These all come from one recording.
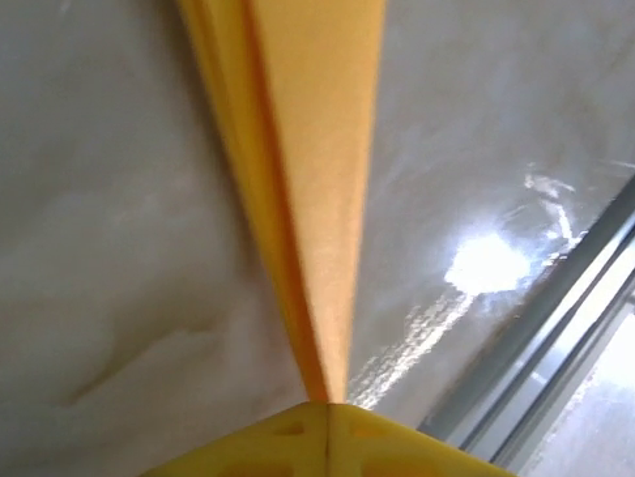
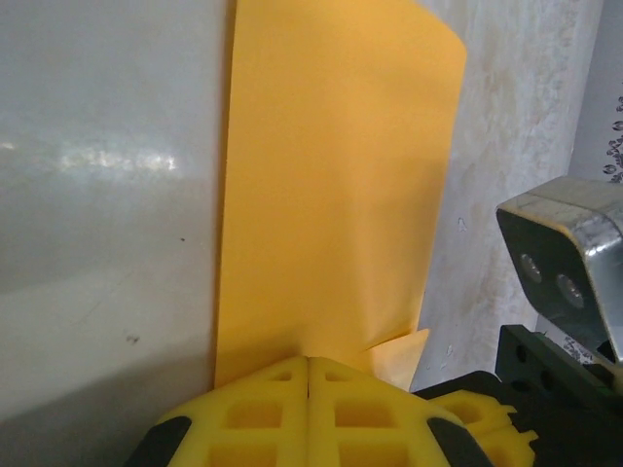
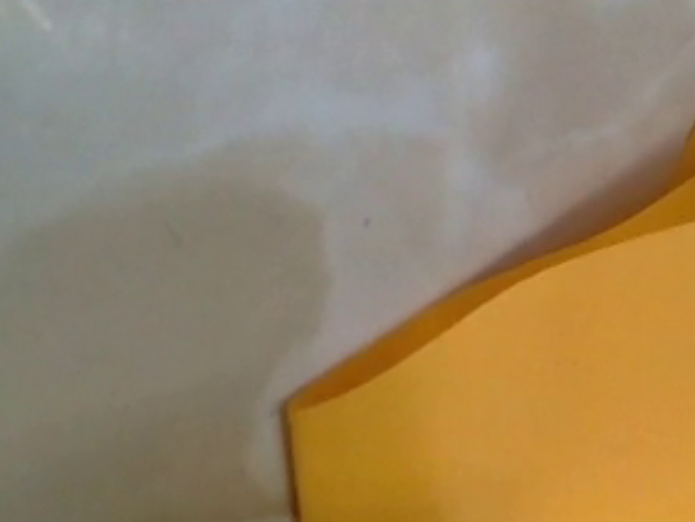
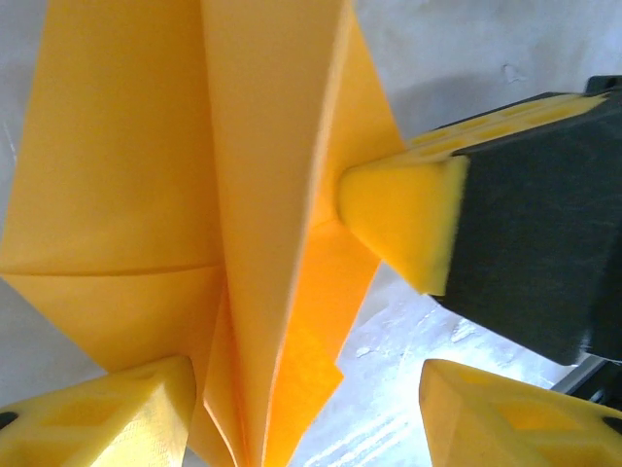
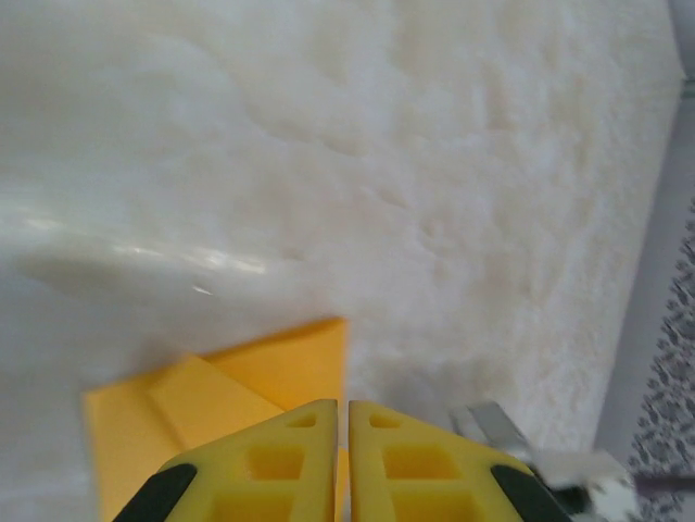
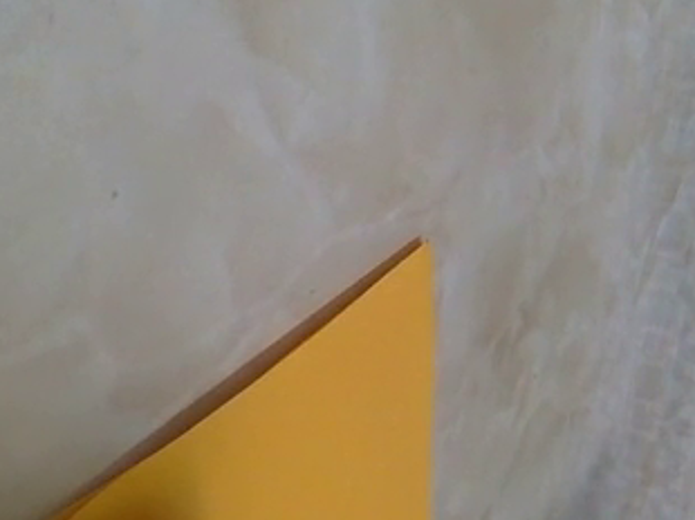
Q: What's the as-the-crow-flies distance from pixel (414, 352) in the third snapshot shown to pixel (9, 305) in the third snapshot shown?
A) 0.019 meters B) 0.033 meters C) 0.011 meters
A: B
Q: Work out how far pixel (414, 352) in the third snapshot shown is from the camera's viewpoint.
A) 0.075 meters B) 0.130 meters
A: A
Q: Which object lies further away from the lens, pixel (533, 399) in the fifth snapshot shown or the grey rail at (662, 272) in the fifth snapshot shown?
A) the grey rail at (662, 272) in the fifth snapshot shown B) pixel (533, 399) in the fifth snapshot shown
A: A
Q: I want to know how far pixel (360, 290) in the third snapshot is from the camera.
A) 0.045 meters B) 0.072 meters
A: B
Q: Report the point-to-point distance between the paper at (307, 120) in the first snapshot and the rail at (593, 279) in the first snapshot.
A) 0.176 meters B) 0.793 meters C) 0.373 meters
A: A
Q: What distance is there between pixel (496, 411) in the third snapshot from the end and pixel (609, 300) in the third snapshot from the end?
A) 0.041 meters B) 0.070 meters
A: A
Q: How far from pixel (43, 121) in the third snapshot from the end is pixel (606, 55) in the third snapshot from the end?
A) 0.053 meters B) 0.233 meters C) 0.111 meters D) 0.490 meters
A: B
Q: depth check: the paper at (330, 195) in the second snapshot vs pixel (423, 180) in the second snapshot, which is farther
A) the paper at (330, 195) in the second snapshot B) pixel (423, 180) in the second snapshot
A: B
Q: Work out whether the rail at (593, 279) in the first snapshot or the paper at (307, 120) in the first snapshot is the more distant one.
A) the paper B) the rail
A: B
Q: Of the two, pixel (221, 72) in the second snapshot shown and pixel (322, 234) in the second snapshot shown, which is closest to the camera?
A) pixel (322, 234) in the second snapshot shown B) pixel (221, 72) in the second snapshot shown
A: B
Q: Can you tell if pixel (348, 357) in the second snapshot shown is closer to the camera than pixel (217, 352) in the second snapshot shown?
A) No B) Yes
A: A
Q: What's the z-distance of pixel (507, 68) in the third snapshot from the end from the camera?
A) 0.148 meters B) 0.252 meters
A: A
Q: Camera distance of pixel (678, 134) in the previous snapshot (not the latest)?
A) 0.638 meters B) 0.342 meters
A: A
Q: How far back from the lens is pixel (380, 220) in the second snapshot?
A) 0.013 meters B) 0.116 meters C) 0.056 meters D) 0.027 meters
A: B
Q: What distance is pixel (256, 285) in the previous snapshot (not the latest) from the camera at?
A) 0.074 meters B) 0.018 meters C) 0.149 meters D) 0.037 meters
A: C
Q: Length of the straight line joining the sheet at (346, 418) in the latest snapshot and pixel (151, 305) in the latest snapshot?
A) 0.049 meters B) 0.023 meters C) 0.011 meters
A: A
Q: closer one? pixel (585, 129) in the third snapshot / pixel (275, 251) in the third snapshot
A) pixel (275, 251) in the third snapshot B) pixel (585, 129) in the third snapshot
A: A
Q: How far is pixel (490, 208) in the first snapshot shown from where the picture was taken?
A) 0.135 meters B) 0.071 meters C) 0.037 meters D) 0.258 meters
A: A
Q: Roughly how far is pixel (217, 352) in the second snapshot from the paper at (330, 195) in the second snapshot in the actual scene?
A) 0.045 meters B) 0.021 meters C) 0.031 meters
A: A
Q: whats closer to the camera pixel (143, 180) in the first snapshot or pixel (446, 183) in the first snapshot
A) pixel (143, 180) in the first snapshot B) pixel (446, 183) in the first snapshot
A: A
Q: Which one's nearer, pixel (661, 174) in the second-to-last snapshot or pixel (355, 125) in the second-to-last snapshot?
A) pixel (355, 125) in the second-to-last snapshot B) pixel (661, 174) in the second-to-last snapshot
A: A
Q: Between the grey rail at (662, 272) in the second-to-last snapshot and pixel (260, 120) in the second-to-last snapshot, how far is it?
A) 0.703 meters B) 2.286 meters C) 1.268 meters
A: A
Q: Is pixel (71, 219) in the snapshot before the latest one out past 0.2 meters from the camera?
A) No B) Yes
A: A
